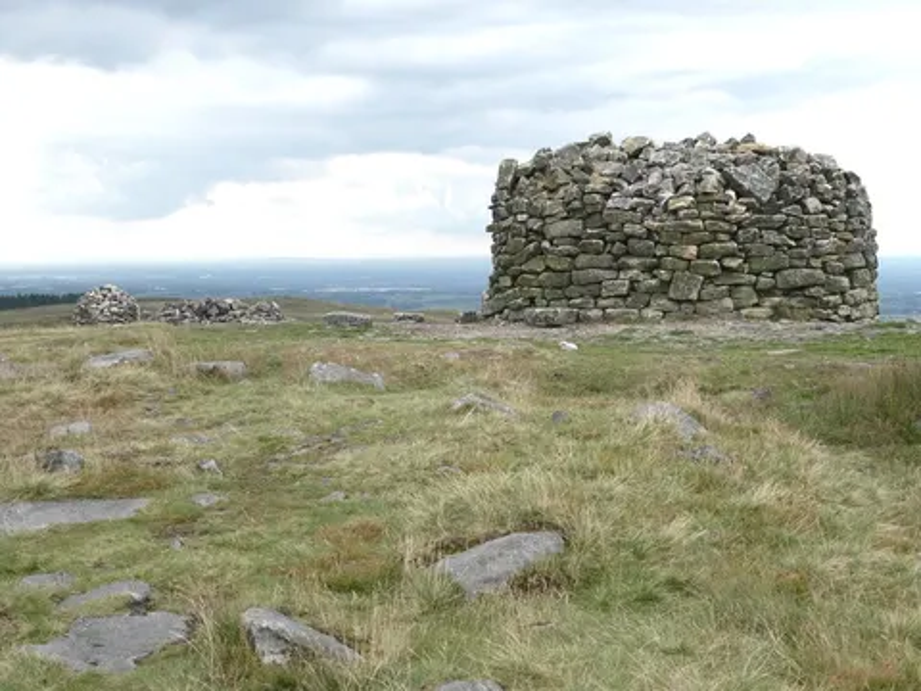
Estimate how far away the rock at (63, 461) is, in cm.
1030.0
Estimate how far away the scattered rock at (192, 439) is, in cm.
1060.0
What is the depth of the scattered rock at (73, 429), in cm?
1170.0
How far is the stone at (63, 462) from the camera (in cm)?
1030.0
